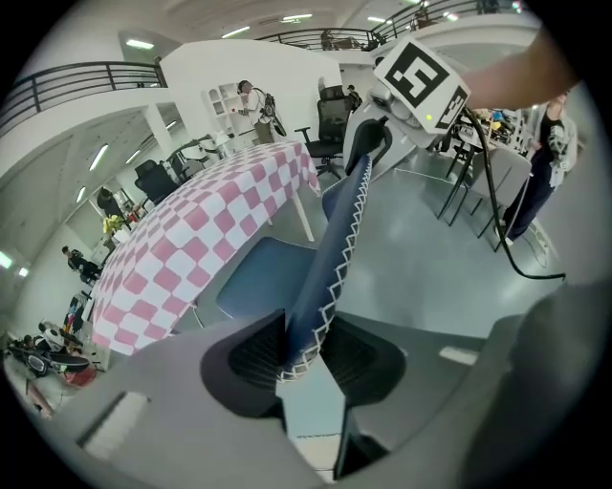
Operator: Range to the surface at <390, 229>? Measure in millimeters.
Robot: That's 1058 millimeters.
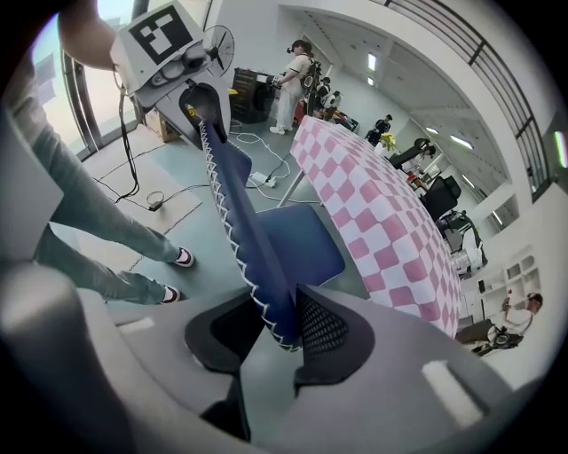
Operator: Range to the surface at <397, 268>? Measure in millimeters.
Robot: That's 318 millimeters.
